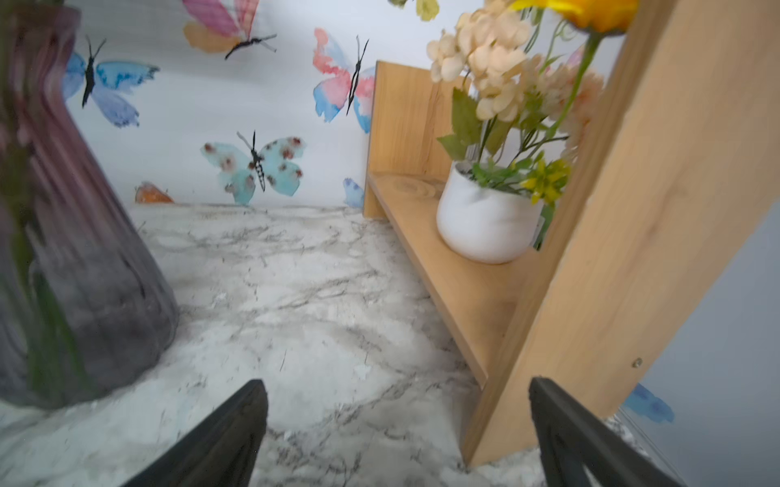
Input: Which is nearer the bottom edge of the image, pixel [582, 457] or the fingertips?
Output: Pixel [582, 457] is closer to the bottom edge than the fingertips.
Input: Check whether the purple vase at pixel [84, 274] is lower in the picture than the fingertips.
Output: No.
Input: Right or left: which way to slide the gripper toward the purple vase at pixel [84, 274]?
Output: To reach the purple vase at pixel [84, 274], the hand has to go left.
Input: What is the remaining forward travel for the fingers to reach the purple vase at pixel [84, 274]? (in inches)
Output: For the fingertips to be even with the purple vase at pixel [84, 274], the arm must advance 2.7 inches.
